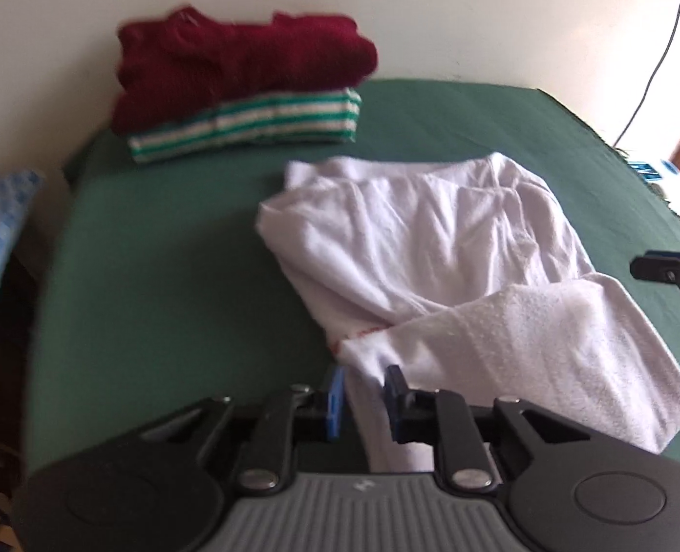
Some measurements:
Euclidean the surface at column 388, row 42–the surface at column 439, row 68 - 4.4 in
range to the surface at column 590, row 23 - 19.3 in
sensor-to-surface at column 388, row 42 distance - 19.1 in
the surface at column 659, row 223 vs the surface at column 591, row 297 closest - the surface at column 591, row 297
